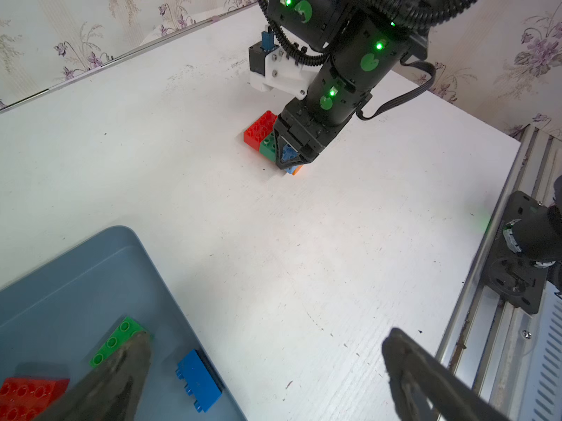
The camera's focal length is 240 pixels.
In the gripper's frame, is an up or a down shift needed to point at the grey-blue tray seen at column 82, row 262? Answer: down
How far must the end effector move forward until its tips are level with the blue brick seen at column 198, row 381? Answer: 67 mm
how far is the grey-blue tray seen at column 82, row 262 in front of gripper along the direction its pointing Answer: 162 mm
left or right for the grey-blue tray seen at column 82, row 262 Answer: left
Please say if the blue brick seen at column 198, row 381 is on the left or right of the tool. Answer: left
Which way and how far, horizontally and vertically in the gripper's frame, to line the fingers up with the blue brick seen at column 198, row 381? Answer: 67 mm to the left, 150 mm down
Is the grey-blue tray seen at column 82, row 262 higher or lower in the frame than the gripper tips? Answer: higher
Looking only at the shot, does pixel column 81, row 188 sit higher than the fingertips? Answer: yes
